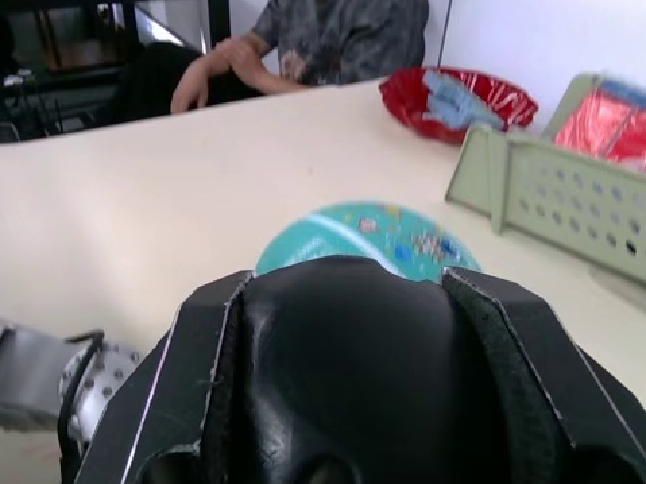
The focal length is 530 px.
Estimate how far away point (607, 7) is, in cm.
77.0
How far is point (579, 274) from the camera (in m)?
0.552
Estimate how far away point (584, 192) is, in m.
0.532
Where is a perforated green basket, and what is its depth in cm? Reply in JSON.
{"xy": [641, 227], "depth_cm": 50.7}
